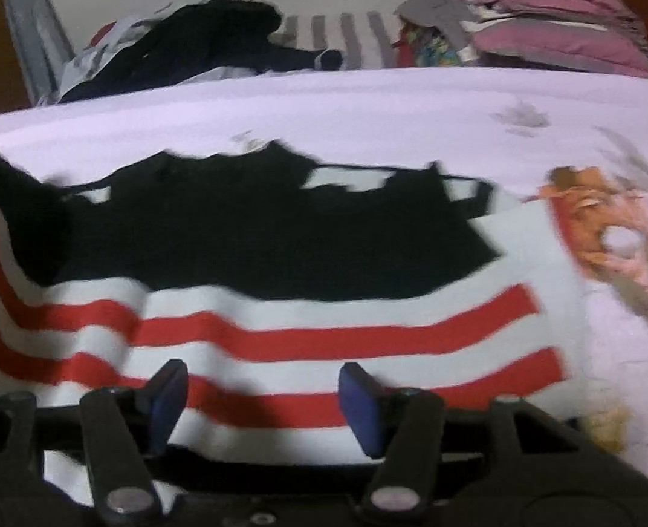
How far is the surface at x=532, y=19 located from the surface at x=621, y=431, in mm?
846 mm
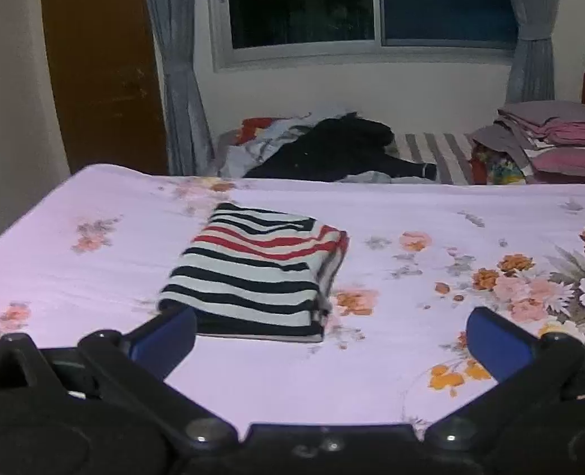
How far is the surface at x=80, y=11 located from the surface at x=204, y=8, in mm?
853 mm
